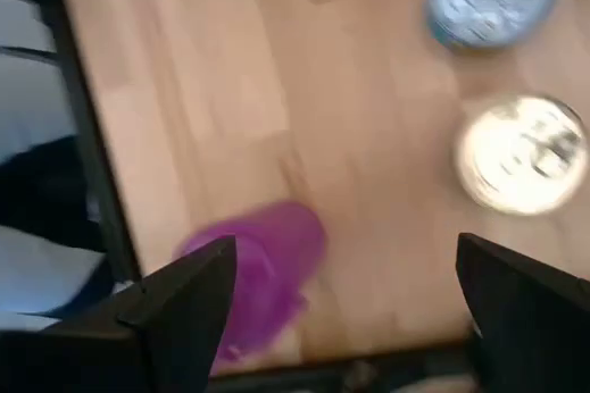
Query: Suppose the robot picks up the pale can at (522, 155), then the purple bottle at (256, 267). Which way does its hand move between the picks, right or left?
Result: Left.
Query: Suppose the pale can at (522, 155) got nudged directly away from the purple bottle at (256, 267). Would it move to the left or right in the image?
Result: Right.
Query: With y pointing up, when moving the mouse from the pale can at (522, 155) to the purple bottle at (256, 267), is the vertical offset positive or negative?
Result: Negative.
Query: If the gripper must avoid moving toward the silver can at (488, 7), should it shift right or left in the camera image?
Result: Left.
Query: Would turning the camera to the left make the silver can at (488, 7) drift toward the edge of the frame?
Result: Yes.
